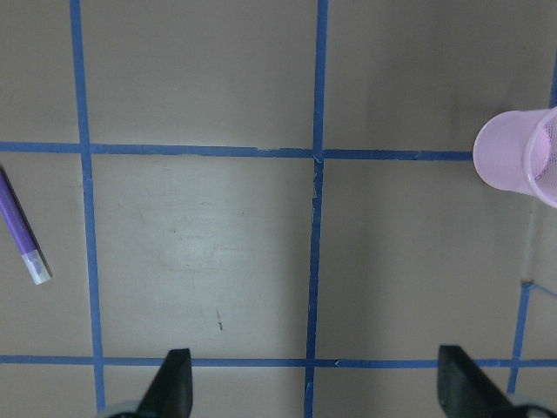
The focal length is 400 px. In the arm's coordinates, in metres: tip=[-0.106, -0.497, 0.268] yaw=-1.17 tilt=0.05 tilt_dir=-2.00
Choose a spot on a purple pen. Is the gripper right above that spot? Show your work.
Purple pen: at (16, 224)
Spot straight below the gripper: (286, 226)
Gap right in the picture ≈ -0.282 m
Gap up in the picture ≈ 0.012 m
Picture right, in the arm's axes = (cos(yaw), sin(yaw)) = (cos(-1.17), sin(-1.17)) = (0.390, -0.921)
Picture up, in the arm's axes = (-sin(yaw), cos(yaw)) = (0.921, 0.390)
Move = gap right × picture right + gap up × picture up = -0.282 × (0.390, -0.921) + 0.012 × (0.921, 0.390) = (-0.099, 0.264) m
Goal = tip + move = (-0.106, -0.497) + (-0.099, 0.264) = (-0.205, -0.233) m
Distance to move = √((-0.099)² + 0.264²) = 0.282 m
Lined up (within 0.02 m)? 0.282 ≥ 0.02, so no
